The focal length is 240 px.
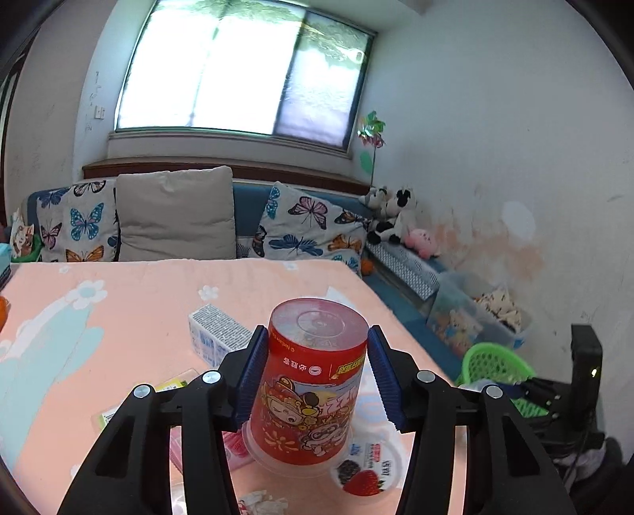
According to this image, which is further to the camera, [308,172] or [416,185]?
[308,172]

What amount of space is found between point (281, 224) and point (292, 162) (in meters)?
0.94

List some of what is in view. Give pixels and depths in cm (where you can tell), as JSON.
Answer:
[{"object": "small white carton", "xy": [216, 330], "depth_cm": 25.8}, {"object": "flat wrapper", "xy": [174, 386]}, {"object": "red cup", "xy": [312, 380], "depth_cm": 10.1}]

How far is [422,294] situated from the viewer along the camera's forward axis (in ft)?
3.44

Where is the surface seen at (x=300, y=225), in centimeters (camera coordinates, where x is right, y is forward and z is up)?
(-7.8, 119.8, 21.9)

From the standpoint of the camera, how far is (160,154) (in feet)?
4.59

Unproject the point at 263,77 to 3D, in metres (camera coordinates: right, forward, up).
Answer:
(-0.423, 1.481, 1.544)

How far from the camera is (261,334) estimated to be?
10.8 cm

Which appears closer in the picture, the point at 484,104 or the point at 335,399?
the point at 335,399

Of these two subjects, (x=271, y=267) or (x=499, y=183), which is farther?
(x=499, y=183)

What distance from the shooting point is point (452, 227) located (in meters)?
1.16

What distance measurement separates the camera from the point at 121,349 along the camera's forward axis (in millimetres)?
249

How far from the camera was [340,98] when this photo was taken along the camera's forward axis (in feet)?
5.81

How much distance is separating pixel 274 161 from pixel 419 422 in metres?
1.99

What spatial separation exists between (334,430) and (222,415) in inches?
3.13

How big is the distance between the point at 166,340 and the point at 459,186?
137.9 centimetres

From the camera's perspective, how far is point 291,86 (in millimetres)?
1592

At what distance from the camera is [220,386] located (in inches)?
2.82
